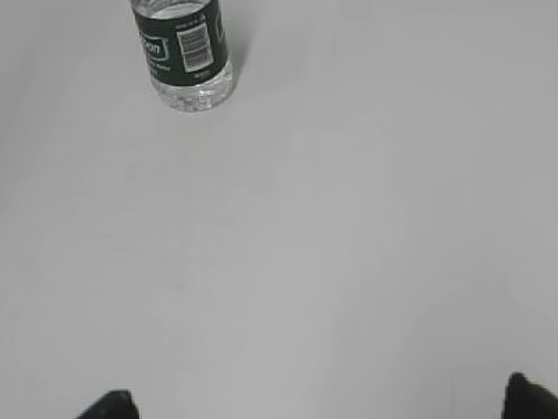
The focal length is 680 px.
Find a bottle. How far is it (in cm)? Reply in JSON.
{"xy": [177, 11], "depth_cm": 42.8}
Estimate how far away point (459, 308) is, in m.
0.385
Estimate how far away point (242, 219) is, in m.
0.429
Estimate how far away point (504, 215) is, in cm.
42.3
